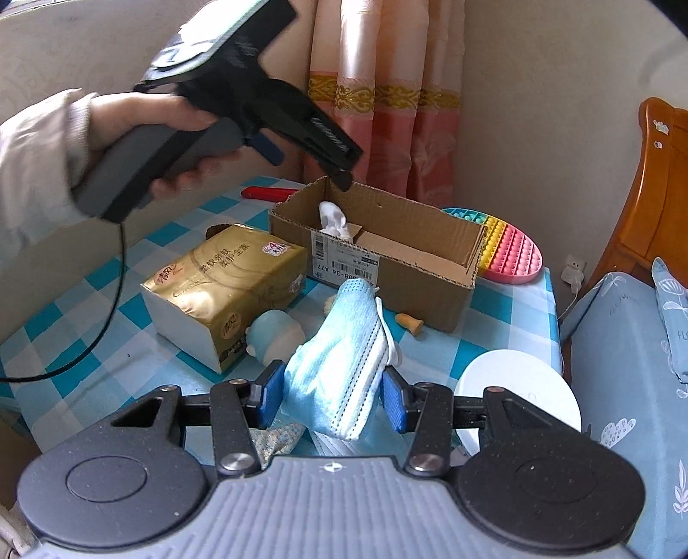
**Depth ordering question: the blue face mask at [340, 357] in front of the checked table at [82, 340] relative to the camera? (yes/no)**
Yes.

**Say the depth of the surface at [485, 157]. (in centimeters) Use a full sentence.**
From the lens, the surface at [485, 157] is about 95.0 cm away.

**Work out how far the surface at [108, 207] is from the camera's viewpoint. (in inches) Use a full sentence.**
The surface at [108, 207] is at a depth of 5.9 in.

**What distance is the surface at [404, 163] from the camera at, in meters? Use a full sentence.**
From the lens, the surface at [404, 163] is about 0.653 m away.

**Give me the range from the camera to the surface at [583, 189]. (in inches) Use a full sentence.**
The camera is separated from the surface at [583, 189] by 32.0 in.

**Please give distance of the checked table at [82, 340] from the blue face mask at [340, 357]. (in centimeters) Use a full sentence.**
The actual distance between the checked table at [82, 340] and the blue face mask at [340, 357] is close to 29.8 cm.

